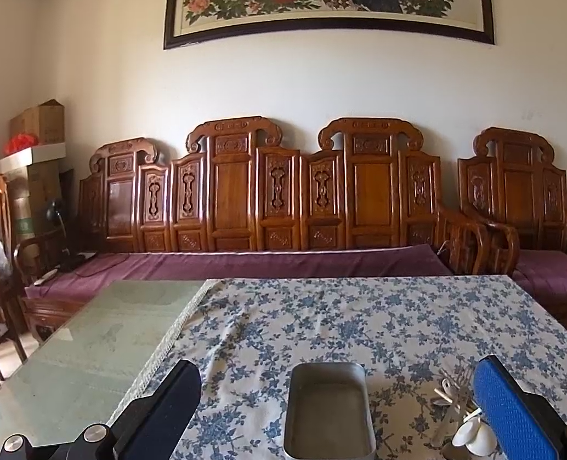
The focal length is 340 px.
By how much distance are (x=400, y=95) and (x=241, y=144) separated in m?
0.852

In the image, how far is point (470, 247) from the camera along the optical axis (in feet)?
3.742

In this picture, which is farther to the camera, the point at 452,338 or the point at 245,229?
the point at 245,229

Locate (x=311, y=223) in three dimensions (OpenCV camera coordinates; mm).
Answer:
(138, -31, 1660)

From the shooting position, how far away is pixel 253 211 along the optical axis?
67.24 inches

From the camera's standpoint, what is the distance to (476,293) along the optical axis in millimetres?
842

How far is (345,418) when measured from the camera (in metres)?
0.470

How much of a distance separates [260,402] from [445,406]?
319mm

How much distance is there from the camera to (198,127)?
1.729 metres

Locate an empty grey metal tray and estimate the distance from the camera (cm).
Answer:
(329, 417), 47.4 cm

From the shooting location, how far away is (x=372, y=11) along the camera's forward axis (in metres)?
1.458

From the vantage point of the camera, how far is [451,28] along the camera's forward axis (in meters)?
1.402

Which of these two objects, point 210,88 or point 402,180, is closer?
point 402,180

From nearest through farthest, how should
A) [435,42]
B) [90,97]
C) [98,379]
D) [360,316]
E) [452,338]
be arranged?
[98,379]
[452,338]
[360,316]
[435,42]
[90,97]

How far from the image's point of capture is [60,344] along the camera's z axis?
71.3cm

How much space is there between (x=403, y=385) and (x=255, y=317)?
0.409 m

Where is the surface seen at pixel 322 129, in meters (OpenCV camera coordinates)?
(0.184, -0.506, 1.632)

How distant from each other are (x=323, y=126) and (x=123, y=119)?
1201mm
